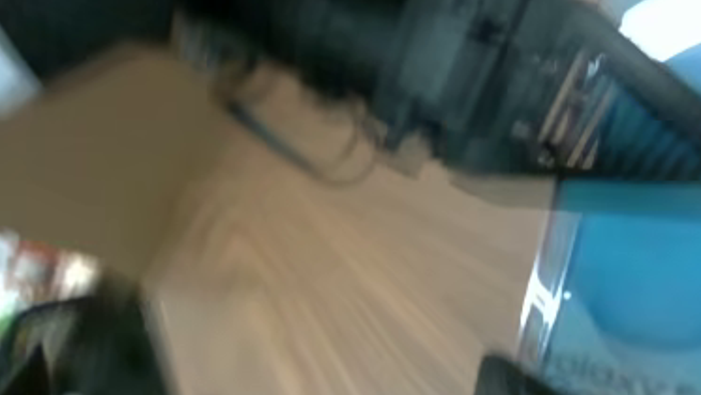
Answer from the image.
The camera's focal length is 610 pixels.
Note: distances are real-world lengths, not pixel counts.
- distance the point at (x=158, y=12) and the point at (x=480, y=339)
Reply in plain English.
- The distance of the point at (x=158, y=12) from the point at (x=480, y=339) is about 26.3 centimetres.
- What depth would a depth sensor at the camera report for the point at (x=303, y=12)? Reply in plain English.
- The point at (x=303, y=12) has a depth from the camera of 21.2 centimetres.
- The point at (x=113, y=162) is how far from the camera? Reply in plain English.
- Measured from the camera, the point at (x=113, y=162) is 87.7 centimetres away.
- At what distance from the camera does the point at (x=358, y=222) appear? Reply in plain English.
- From the lens, the point at (x=358, y=222) is about 51.9 centimetres away.
